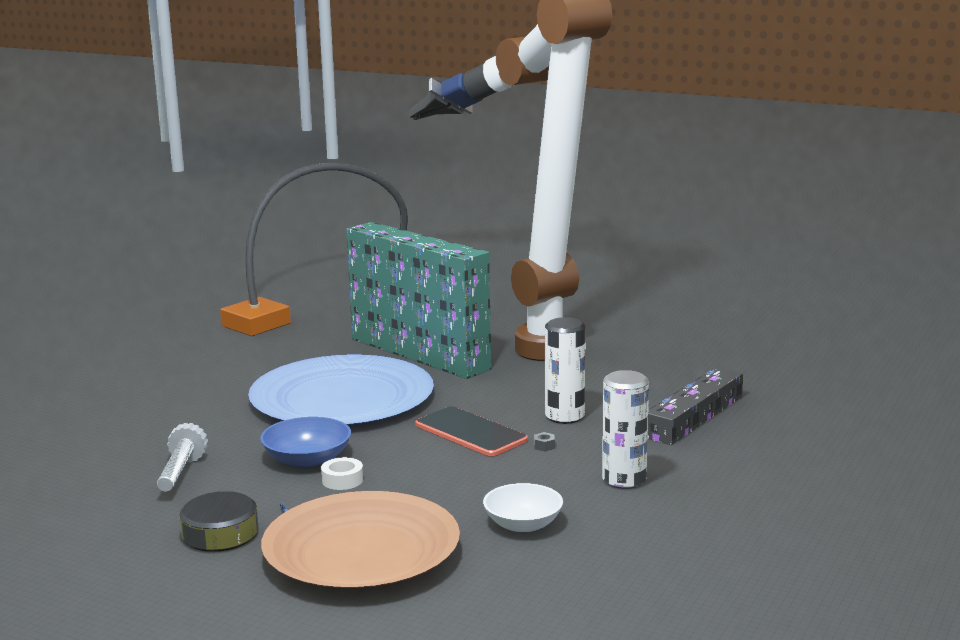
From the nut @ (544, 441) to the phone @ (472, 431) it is 0.10 m.
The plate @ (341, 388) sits 1.90 m from the camera.
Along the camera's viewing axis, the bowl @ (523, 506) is 1.54 m out.
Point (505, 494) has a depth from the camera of 1.54 m.
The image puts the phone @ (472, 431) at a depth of 1.74 m.
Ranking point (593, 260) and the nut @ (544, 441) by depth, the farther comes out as point (593, 260).
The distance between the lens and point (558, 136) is 1.86 m.
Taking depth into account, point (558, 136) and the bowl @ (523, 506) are 0.57 m apart.
